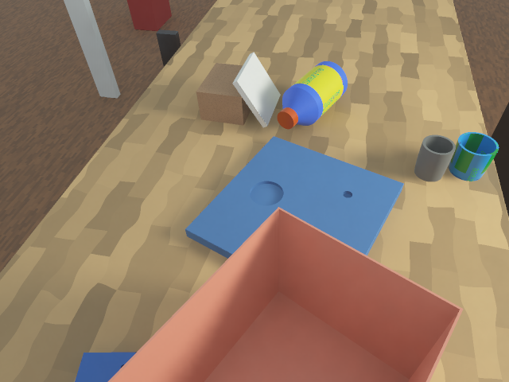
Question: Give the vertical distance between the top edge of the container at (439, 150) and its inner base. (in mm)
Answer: 47

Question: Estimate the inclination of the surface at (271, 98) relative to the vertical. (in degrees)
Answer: 31

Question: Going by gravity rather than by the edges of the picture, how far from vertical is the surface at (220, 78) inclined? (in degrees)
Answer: 90

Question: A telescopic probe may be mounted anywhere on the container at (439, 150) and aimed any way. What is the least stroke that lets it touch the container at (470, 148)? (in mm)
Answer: 8

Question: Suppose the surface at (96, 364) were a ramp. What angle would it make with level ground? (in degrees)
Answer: 0

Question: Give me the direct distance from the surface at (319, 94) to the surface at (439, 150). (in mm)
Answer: 189

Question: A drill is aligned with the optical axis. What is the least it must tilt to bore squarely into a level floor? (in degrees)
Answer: 44

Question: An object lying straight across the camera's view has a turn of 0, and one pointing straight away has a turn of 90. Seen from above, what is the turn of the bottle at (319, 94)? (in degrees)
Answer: 54

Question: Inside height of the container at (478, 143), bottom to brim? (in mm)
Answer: 43

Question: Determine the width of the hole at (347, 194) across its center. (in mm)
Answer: 12

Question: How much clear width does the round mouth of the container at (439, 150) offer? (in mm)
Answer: 34

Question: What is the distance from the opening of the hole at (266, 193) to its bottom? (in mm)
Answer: 5

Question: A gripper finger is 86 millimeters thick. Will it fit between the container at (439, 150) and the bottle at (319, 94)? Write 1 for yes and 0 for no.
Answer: 1

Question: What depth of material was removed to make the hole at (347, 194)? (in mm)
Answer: 5

